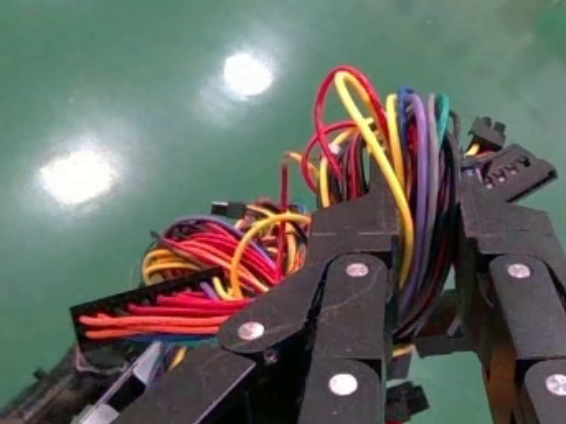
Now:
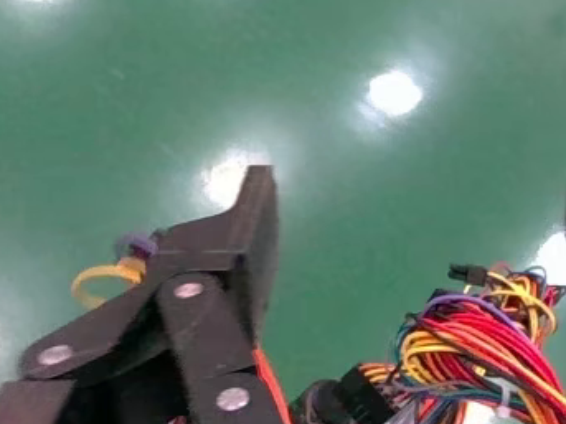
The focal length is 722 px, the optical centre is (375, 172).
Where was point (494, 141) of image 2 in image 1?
hidden
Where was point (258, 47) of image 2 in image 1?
[82, 27]
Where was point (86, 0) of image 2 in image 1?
out of view
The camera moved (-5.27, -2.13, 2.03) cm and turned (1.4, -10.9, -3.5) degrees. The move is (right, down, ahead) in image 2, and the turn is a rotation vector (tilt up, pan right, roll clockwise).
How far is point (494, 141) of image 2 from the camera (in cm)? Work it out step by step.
Match in image 1: hidden, so can't triangulate
Depth ≈ 235.6 cm
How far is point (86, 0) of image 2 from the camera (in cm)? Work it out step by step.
Match in image 1: out of view, so can't triangulate
Depth ≈ 171.7 cm
